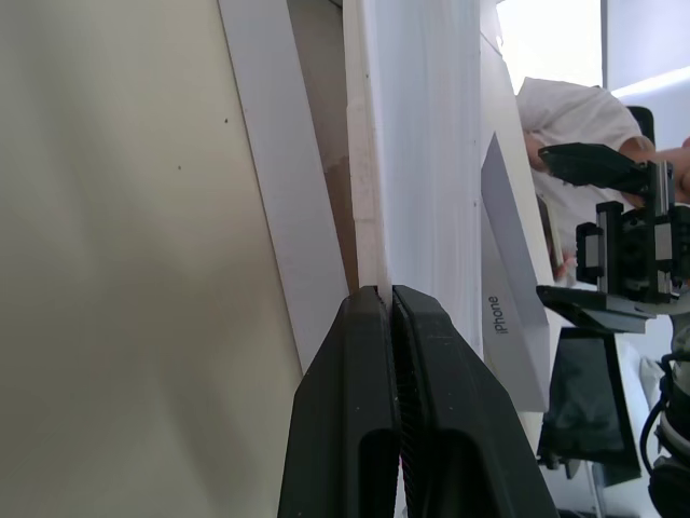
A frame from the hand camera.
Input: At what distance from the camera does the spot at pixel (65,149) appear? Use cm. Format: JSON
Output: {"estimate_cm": 9.5}
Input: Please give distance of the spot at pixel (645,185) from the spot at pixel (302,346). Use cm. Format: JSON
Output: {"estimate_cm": 20.5}
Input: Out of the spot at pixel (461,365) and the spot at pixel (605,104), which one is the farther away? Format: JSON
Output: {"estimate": "spot at pixel (605,104)"}
